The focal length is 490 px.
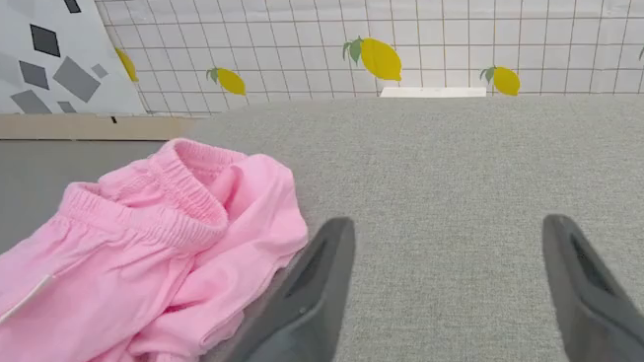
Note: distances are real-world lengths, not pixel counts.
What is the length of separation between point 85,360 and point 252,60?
0.887 meters

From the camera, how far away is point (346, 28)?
95.1 centimetres

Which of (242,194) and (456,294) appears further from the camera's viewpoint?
(242,194)

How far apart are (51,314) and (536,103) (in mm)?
397

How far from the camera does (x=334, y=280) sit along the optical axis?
0.093 m

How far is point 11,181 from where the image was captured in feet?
4.093

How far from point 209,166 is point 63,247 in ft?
0.293

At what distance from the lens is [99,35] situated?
111.7 cm

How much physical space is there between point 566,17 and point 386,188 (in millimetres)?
682

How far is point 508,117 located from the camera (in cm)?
40.8

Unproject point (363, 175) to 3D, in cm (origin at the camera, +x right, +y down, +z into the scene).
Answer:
(3.1, -0.5, 36.6)

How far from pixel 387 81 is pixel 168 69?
0.475 metres

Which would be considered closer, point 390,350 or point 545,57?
point 390,350

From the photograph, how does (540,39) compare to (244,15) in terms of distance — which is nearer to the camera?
(540,39)

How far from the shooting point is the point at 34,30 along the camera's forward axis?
3.789ft

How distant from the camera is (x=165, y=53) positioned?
43.34 inches

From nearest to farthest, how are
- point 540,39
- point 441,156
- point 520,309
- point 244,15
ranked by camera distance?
point 520,309
point 441,156
point 540,39
point 244,15

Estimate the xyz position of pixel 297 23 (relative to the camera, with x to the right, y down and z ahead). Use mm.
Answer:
(-45, -310, 976)

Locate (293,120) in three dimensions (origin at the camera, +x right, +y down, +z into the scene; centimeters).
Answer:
(-2.6, -5.8, 47.5)

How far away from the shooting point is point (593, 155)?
330 mm

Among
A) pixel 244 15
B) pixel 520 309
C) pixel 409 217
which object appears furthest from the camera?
pixel 244 15

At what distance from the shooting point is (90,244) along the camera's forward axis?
0.245 metres

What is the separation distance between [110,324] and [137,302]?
0.045ft
